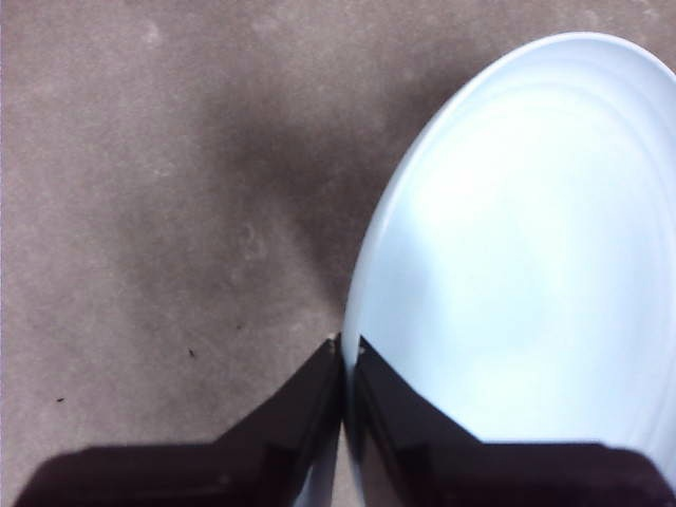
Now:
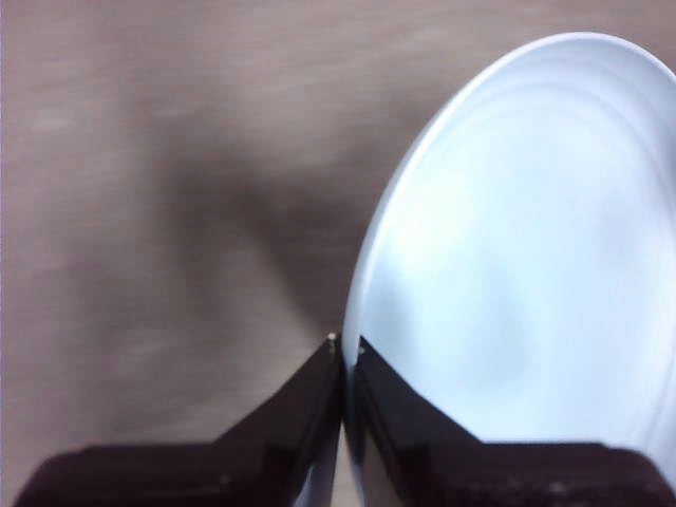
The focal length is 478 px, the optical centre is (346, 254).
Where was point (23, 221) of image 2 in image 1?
[123, 138]
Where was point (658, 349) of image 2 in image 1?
out of view
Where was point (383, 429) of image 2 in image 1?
on the gripper
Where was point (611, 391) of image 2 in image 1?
out of view
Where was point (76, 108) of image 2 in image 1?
[168, 28]
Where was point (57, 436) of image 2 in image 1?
[162, 338]
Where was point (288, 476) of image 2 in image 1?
on the gripper
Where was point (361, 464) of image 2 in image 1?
on the gripper
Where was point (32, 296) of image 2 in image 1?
[134, 209]
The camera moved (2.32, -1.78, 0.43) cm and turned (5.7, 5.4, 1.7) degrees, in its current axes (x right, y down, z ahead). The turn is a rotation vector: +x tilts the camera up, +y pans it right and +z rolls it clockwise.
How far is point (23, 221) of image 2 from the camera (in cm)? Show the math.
Same point in image 1: (123, 138)
Lens distortion: small
Without the rotation = (123, 138) rotated by (-5.7, -5.4, -1.7) degrees = (68, 190)
Parallax in x = 68 − 23 = 45 px
Pixels from centre = 68 − 346 = -278 px
Depth = (focal length × move right − pixels from centre × move ahead) / parallax = (478 × 2.32 − (-278) × 0.43) / 45 = (1108.96 − (-119.54)) / 45 = 1228.5 / 45 = 27.3 cm
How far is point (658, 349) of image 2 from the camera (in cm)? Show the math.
Same point in image 1: out of view, so can't triangulate
Depth ≈ 20.8 cm
